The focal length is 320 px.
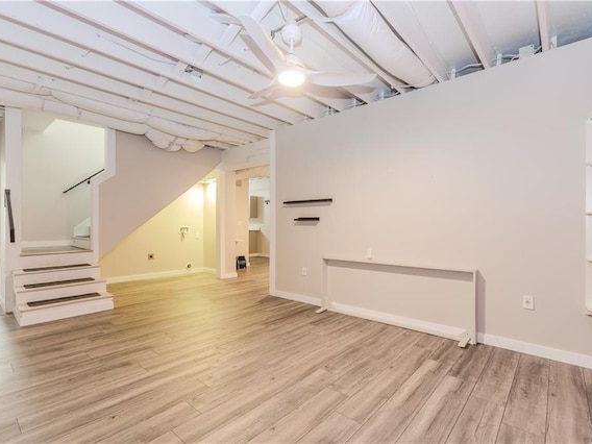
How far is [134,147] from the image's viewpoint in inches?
200

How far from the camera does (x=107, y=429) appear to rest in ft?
5.92

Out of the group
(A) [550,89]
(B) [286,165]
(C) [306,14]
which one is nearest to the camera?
(C) [306,14]

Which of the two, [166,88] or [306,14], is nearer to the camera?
[306,14]

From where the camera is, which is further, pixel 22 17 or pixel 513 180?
pixel 513 180

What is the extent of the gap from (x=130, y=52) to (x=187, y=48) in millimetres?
505

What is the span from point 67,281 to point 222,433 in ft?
12.3

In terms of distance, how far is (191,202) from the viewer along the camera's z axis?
7215 mm

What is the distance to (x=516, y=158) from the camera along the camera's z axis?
9.51 feet

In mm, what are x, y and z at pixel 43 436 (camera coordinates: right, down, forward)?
(-1406, 1192, 1752)

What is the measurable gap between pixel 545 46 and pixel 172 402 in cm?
399

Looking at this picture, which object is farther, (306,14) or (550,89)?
(550,89)

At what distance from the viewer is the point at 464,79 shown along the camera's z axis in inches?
125

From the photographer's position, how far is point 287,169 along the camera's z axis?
16.0 feet

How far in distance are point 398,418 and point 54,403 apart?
7.25 feet

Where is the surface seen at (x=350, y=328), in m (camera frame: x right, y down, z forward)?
(0.61, 1.18, 3.49)

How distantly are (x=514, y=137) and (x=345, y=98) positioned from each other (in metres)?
1.86

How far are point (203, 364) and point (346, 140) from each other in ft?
10.1

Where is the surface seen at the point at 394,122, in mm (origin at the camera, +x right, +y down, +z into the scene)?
(1149, -1161, 3683)

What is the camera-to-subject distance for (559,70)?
8.86 ft

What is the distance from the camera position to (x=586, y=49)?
2583 millimetres

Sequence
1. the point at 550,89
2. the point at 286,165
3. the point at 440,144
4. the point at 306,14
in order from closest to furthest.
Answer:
the point at 306,14
the point at 550,89
the point at 440,144
the point at 286,165

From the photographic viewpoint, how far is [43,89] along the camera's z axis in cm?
340
